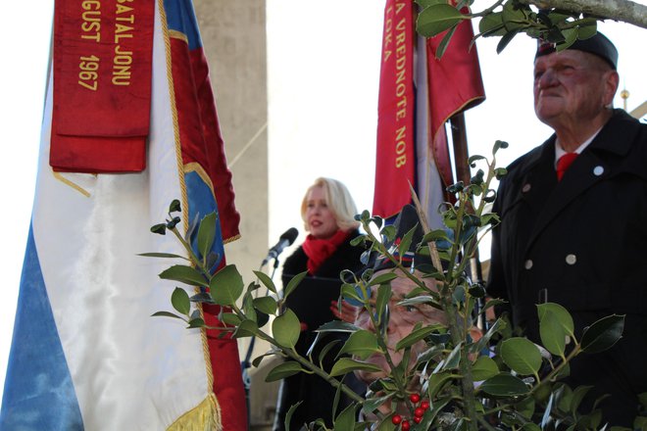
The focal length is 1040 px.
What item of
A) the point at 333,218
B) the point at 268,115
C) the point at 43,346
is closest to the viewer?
the point at 43,346

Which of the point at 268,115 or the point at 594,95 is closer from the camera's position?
the point at 594,95

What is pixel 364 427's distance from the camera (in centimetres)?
92

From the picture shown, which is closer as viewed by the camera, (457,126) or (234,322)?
(234,322)

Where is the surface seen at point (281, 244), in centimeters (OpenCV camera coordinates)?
(-15, 10, 372)

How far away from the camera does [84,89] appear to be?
109 inches

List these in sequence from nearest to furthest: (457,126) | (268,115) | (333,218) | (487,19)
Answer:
1. (487,19)
2. (457,126)
3. (333,218)
4. (268,115)

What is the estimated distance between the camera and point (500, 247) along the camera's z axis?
2805 mm

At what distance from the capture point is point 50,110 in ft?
9.33

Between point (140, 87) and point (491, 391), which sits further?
point (140, 87)

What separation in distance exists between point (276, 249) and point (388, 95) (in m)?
0.68

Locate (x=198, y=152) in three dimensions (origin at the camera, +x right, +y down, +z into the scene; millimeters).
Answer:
(-331, -168, 2754)

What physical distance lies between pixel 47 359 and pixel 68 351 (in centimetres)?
6

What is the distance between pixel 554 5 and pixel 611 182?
193 cm

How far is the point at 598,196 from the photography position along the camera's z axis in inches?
100

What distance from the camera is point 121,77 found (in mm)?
2797

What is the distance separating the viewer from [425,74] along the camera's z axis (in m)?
3.42

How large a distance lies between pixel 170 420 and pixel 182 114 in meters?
0.82

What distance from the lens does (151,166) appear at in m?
2.72

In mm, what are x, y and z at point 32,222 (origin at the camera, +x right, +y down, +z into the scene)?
(-792, 20, 2828)

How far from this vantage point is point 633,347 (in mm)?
2254

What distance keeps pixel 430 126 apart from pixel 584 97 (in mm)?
676

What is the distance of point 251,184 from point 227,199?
5564 millimetres
